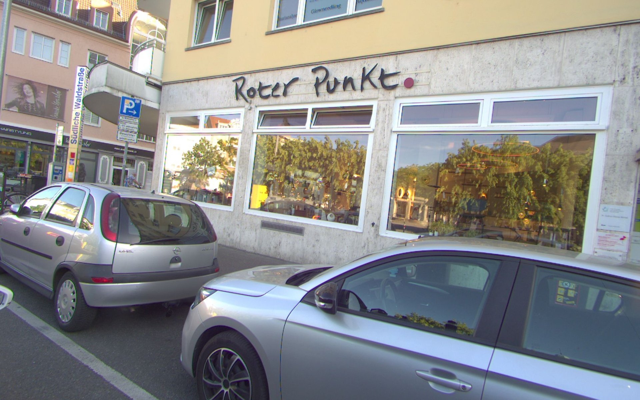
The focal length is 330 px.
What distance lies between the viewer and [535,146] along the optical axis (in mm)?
6210

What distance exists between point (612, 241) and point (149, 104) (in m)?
11.4

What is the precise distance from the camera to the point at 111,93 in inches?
358

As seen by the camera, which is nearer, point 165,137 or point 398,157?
point 398,157

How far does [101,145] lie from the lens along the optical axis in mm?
23809

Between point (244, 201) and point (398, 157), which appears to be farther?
point (244, 201)

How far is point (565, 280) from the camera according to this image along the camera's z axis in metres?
1.56

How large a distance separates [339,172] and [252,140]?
15.3 feet

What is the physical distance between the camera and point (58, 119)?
73.2 ft

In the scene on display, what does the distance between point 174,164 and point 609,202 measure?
1054 centimetres

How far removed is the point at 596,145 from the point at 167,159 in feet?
34.8

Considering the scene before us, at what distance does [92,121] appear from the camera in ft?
77.7

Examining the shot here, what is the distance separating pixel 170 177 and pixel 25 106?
18777 mm

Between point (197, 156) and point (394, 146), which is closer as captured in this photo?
point (394, 146)

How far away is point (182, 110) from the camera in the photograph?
9.67m

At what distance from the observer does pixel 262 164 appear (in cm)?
859

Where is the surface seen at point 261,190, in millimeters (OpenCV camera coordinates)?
(-1573, -467, 8672)

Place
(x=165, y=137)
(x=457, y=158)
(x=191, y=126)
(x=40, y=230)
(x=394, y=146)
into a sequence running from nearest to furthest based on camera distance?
(x=40, y=230) < (x=394, y=146) < (x=165, y=137) < (x=191, y=126) < (x=457, y=158)

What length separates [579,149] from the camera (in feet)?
25.0

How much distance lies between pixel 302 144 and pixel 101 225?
12.6m

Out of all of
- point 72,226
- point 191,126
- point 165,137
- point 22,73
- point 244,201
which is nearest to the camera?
point 72,226

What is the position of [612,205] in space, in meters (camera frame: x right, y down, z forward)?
(4.15, -0.05, 4.69)

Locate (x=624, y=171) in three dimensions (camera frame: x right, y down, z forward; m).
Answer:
(4.26, -0.51, 4.62)
